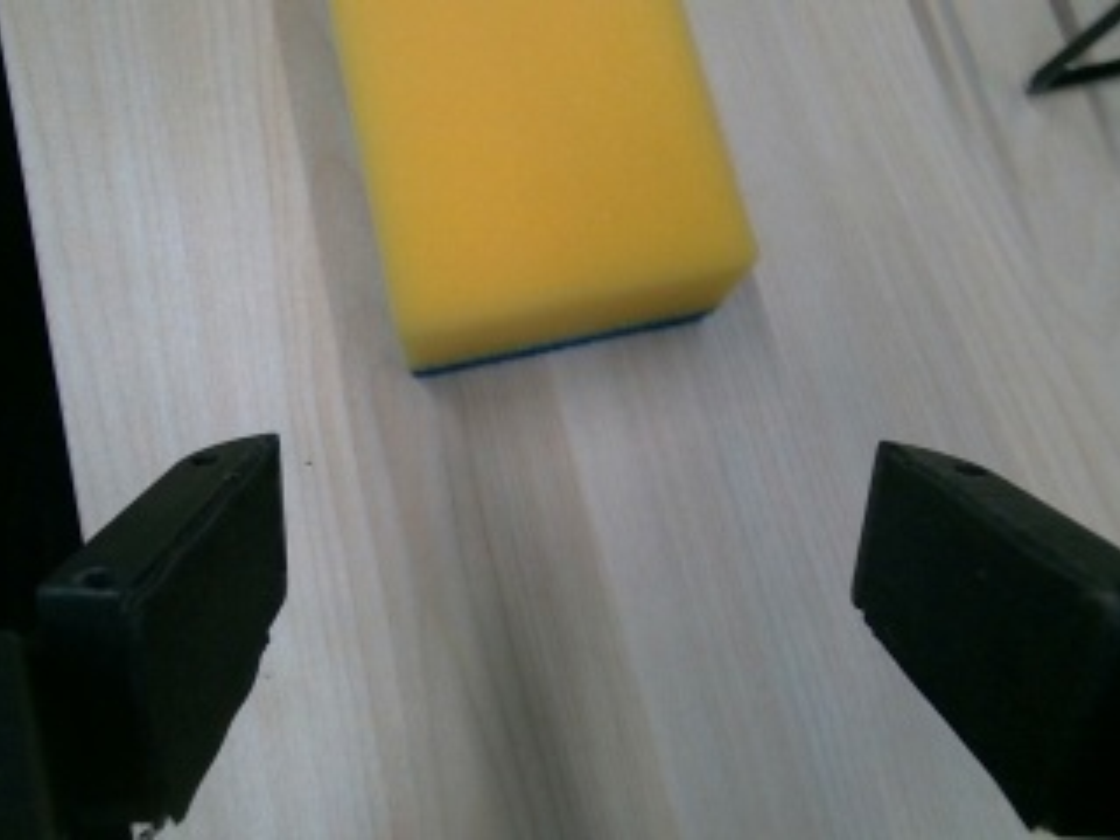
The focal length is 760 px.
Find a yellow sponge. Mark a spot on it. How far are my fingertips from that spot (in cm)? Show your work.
Where the fingertips would meet: pixel (555, 463), depth ≈ 11.2 cm
Yellow sponge: pixel (561, 218), depth ≈ 14.1 cm
Forward = object depth - fingertip depth = 14.1 - 11.2 = 2.9 cm
Right of the fingertips ≈ 0.3 cm
Down from the fingertips ≈ -4.4 cm
Total distance = √(forward² + right² + down²) = √(2.9² + 0.3² + (-4.4)²) = 5.3 cm
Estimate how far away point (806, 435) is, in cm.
17.1
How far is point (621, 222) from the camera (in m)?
0.142
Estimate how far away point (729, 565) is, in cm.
16.6
